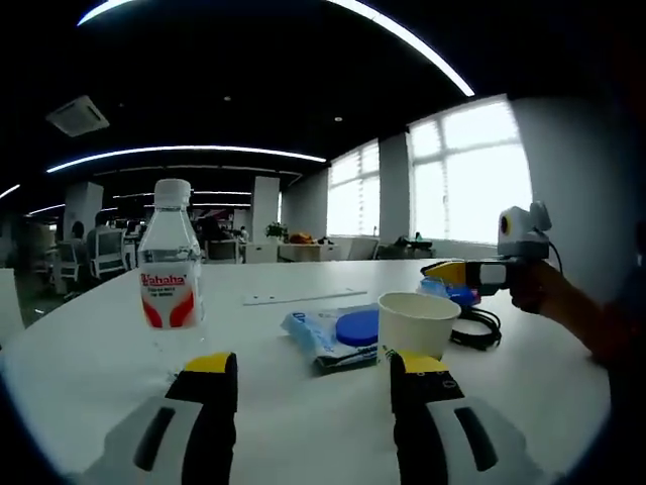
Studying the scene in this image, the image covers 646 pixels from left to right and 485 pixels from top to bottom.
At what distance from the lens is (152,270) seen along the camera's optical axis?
0.117 m

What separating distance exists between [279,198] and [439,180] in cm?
475.7

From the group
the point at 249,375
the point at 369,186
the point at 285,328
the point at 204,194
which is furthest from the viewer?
the point at 204,194

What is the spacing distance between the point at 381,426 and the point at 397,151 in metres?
3.605

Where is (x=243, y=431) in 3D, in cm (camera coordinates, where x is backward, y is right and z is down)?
(-10.7, -5.5, 12.6)

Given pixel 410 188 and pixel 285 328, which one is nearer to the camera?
pixel 285 328

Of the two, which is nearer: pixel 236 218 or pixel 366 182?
pixel 366 182

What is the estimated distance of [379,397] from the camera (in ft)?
0.502

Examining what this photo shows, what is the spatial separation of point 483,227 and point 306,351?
8.210 ft

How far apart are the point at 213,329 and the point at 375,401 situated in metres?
0.238

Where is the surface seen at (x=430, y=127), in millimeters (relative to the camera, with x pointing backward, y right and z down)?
(-2378, 1588, -1842)

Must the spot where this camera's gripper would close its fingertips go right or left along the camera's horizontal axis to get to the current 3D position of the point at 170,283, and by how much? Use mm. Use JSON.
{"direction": "left", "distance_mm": 105}

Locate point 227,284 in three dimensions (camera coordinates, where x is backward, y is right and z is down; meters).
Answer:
(-0.549, -0.256, 0.079)

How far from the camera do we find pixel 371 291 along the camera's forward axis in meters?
0.529

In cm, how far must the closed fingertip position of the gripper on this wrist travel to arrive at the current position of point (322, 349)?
9.6

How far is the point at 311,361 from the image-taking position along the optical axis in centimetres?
21.6

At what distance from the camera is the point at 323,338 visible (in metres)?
0.232

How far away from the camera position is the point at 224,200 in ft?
18.024

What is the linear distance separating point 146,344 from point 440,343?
1.058 ft

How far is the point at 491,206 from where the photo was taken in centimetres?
175.4

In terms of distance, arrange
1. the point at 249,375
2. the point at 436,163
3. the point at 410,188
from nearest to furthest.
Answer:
the point at 249,375 → the point at 436,163 → the point at 410,188

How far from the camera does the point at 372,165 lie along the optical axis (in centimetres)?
367.5

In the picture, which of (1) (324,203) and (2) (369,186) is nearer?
(2) (369,186)

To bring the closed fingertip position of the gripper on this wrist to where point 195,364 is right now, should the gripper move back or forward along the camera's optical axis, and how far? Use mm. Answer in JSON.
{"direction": "back", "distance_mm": 42}

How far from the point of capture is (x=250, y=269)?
2.635ft

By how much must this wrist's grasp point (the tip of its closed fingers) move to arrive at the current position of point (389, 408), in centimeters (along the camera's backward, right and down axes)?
(-1.2, 5.9, 7.5)

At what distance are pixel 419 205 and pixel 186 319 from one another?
3129 mm
